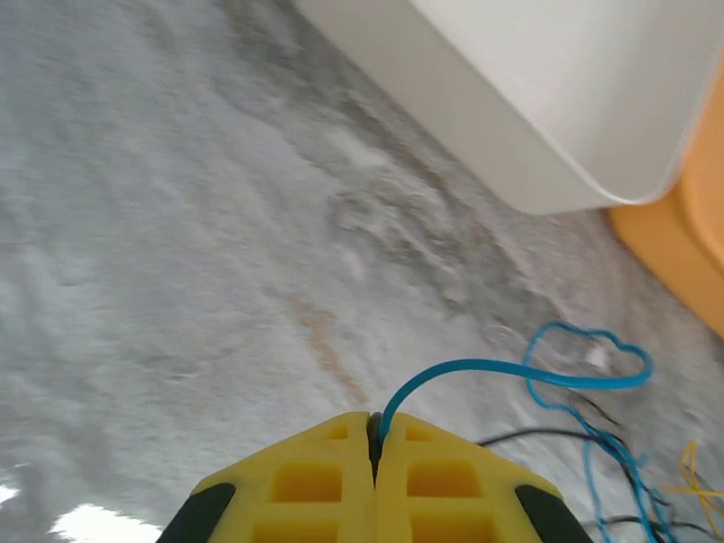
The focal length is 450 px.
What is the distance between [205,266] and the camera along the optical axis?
214 millimetres

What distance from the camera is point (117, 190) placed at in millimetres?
201

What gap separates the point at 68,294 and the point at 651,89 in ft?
1.21

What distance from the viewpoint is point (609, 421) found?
1.042ft

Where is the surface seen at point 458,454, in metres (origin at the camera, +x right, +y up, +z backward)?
(0.015, -0.030, -0.072)

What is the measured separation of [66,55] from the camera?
197 millimetres

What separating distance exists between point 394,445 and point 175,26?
0.752ft

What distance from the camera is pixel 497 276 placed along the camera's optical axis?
0.939ft

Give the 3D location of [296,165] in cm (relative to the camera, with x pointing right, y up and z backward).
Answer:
(-3.8, 5.7, -23.7)

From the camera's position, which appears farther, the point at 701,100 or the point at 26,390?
the point at 701,100

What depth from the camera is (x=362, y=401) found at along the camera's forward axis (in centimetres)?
24.2

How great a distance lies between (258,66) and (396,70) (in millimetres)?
73

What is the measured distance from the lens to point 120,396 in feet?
0.64

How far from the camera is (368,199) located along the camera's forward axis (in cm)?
25.3

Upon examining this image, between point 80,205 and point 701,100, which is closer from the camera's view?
point 80,205

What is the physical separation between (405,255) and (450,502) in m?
0.20

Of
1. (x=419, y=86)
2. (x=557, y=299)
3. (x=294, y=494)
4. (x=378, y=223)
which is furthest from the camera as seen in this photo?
(x=557, y=299)
